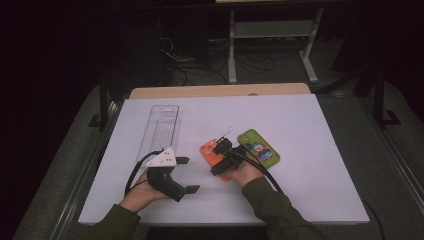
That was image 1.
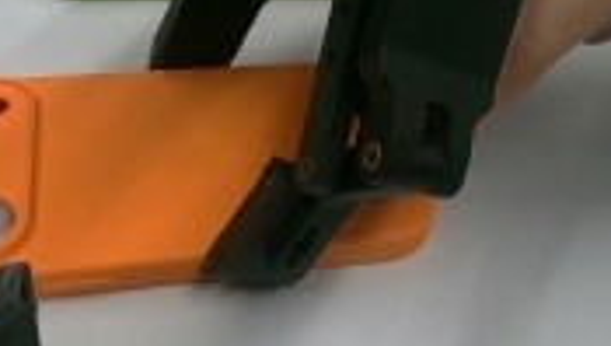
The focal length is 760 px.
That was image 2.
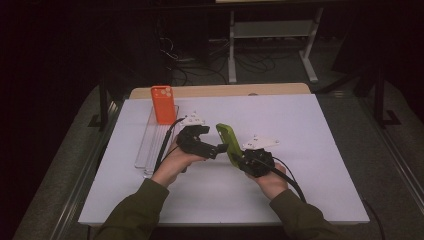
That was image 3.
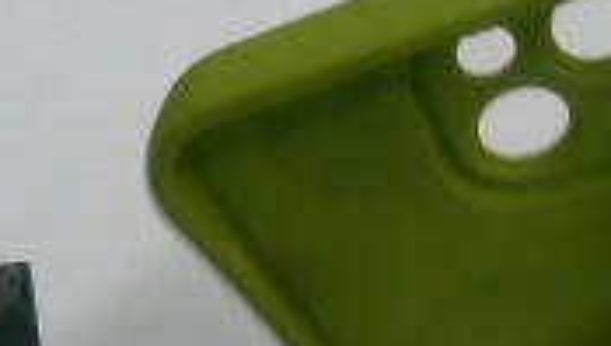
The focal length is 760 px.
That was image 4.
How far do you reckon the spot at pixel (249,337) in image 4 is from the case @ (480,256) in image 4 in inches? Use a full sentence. The vector from the spot at pixel (249,337) in image 4 to the case @ (480,256) in image 4 has a length of 5.2 in.
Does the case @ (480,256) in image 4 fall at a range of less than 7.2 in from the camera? Yes.
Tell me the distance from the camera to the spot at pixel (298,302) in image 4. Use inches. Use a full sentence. The spot at pixel (298,302) in image 4 has a depth from the camera of 4.5 in.
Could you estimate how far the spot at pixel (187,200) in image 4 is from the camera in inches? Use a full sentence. Along the camera's viewing axis, the spot at pixel (187,200) in image 4 is 3.9 in out.
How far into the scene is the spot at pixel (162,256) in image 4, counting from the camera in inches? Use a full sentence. Seen from the camera, the spot at pixel (162,256) in image 4 lies at a depth of 9.7 in.
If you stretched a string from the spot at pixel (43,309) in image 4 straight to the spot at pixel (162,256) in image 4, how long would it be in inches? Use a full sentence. The direct distance between the spot at pixel (43,309) in image 4 and the spot at pixel (162,256) in image 4 works out to 1.6 in.
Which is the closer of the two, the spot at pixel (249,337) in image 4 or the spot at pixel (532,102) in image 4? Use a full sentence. Depth-wise, of the spot at pixel (249,337) in image 4 and the spot at pixel (532,102) in image 4, the nearer is the spot at pixel (249,337) in image 4.
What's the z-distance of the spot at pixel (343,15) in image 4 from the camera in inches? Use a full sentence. The spot at pixel (343,15) in image 4 appears at a camera distance of 3.6 in.
